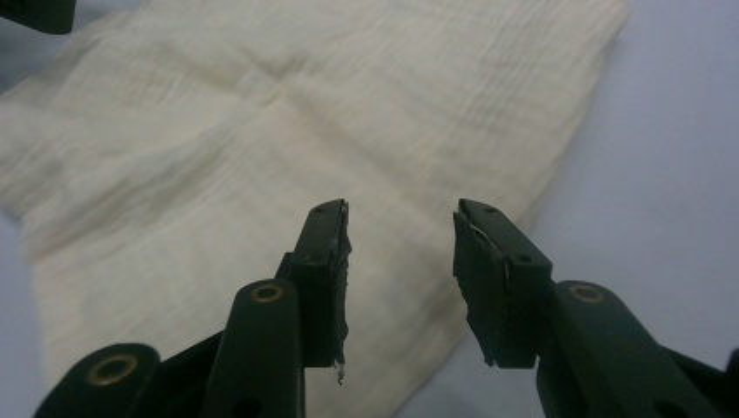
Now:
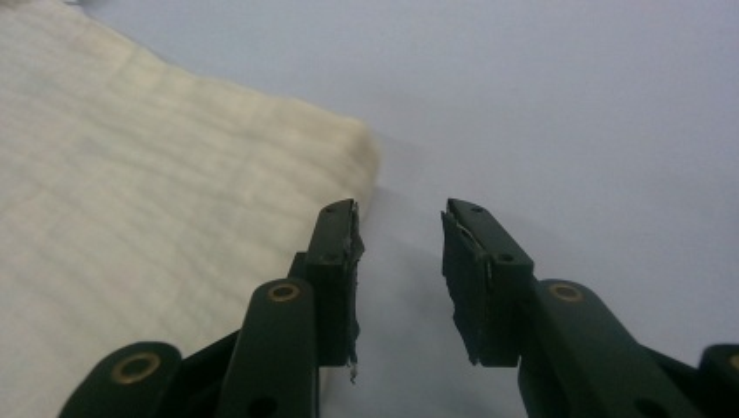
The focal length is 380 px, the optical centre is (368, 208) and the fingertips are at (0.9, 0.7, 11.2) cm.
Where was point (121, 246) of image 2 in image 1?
[379, 80]
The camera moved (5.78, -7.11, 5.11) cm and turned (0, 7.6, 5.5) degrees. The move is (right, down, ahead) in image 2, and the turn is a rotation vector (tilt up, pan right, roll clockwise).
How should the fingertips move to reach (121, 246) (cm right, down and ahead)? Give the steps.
Same point in image 1: (379, 80)
Lens distortion: small
Without the rotation = (379, 80) rotated by (0, -7.6, -5.5) degrees = (316, 81)
Parallax in x = 316 - 121 = 195 px
Pixels from centre = 316 - 368 = -52 px
Depth = (focal length * move right - pixels from centre * move ahead) / parallax = (380 * 5.78 - (-52) * 5.11) / 195 = (2196.4 - (-265.72)) / 195 = 2462.12 / 195 = 12.6 cm
Right of the camera = (x - centre x) * depth / focal length = (121 - 368) * 12.6 / 380 = -8.2 cm
Down from the camera = (y - centre y) * depth / focal length = (246 - 208) * 12.6 / 380 = 1.3 cm
From the fingertips = (right, down, depth) - fingertips = (-8.2, 1.3, 12.6) - (0.9, 0.7, 11.2) = (-9.1, 0.6, 1.4) cm
Is that point where the fingertips would close? no
